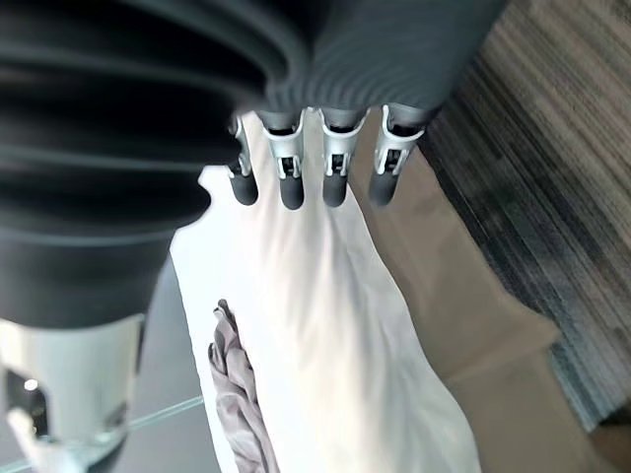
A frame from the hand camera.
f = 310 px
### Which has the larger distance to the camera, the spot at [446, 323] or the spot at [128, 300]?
The spot at [446, 323].

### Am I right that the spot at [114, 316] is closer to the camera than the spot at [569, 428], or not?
Yes.

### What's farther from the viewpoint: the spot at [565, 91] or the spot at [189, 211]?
The spot at [565, 91].

